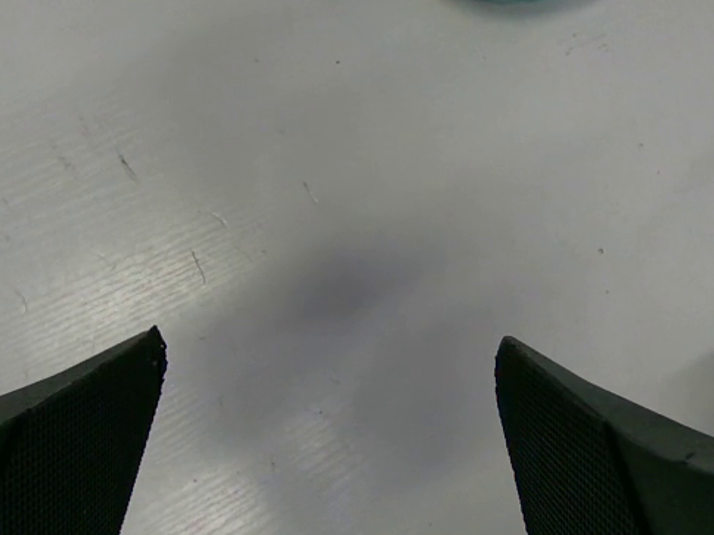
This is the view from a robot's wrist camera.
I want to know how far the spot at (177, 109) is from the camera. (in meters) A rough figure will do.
approx. 0.27 meters
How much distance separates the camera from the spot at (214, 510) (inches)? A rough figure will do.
approx. 11 inches
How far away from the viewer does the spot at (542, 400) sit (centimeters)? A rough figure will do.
approx. 11 centimeters
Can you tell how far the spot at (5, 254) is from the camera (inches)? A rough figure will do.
approx. 10 inches
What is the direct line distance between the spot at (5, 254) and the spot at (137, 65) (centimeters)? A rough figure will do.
approx. 11 centimeters
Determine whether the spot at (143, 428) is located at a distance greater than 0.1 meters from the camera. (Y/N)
Y
